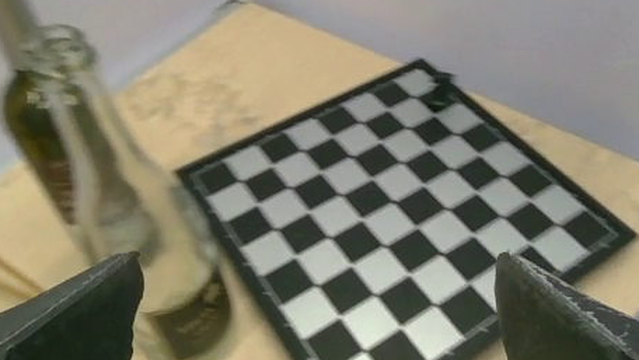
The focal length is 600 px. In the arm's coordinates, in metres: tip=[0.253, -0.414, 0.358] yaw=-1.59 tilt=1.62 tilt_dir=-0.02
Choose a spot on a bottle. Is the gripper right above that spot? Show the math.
Bottle: pixel (185, 313)
Going straight down, the gripper lands: below the image
Gap right in the image ≈ -0.114 m
Gap up in the image ≈ 0.137 m
Image right, in the arm's axes = (cos(yaw), sin(yaw)) = (cos(-1.59), sin(-1.59)) = (-0.019, -1.000)
Image up, in the arm's axes = (-sin(yaw), cos(yaw)) = (1.000, -0.019)
Move = gap right × image right + gap up × image up = -0.114 × (-0.019, -1.000) + 0.137 × (1.000, -0.019) = (0.139, 0.111) m
New position = tip + move = (0.253, -0.414) + (0.139, 0.111) = (0.392, -0.303) m
Length of the move = √(0.139² + 0.111²) = 0.178 m
Lined up (within 0.02 m)? 0.178 ≥ 0.02, so no
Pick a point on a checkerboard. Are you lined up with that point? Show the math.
Checkerboard: pixel (372, 201)
Going straight down, the gripper lands: below the image
Gap right in the image ≈ 0.021 m
Gap up in the image ≈ 0.293 m
Image right, in the arm's axes = (cos(yaw), sin(yaw)) = (cos(-1.59), sin(-1.59)) = (-0.019, -1.000)
Image up, in the arm's axes = (-sin(yaw), cos(yaw)) = (1.000, -0.019)
Move = gap right × image right + gap up × image up = 0.021 × (-0.019, -1.000) + 0.293 × (1.000, -0.019) = (0.293, -0.027) m
New position = tip + move = (0.253, -0.414) + (0.293, -0.027) = (0.546, -0.441) m
Length of the move = √(0.293² + (-0.027)²) = 0.294 m
Lined up (within 0.02 m)? 0.294 ≥ 0.02, so no
